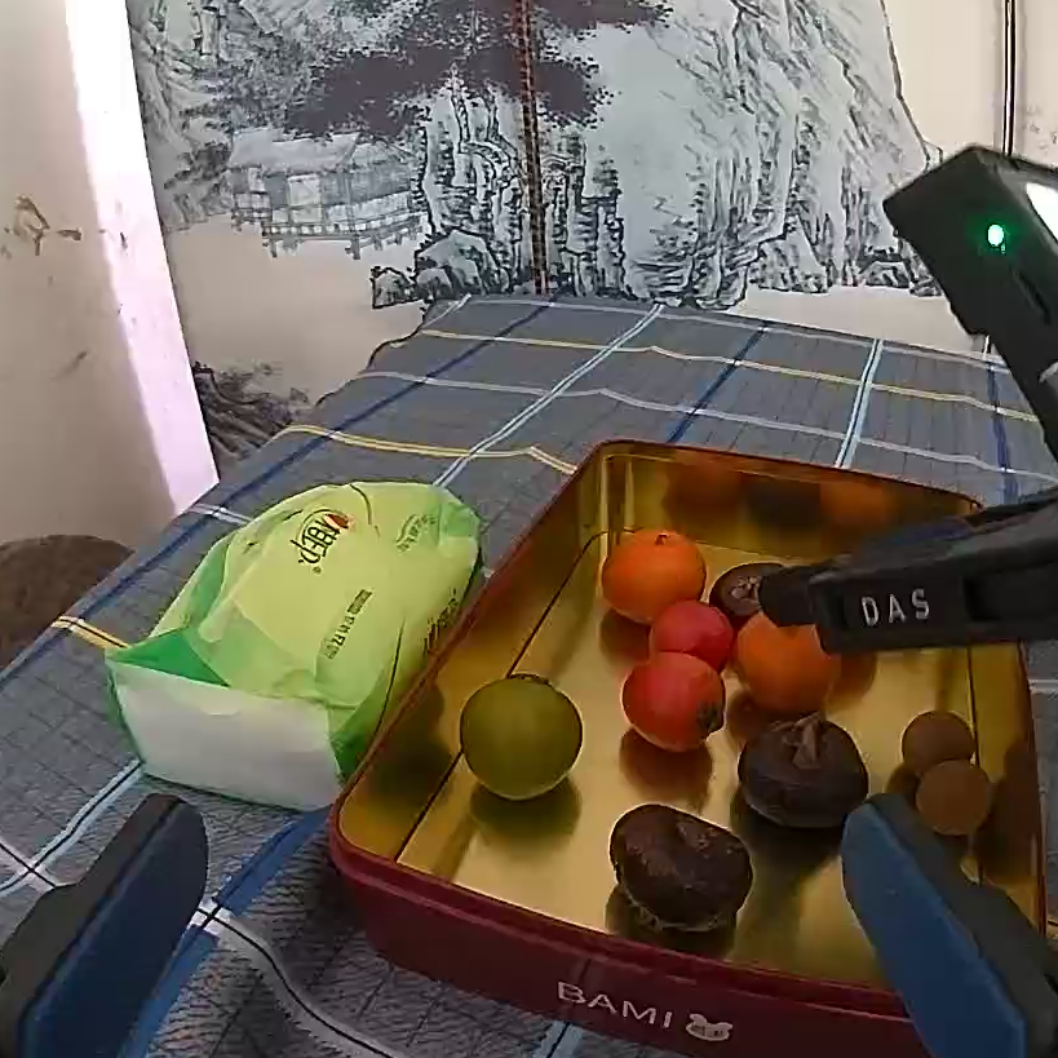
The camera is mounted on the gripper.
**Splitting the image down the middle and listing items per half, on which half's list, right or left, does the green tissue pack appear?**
Left

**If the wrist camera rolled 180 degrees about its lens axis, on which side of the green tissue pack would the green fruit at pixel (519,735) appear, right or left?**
Left

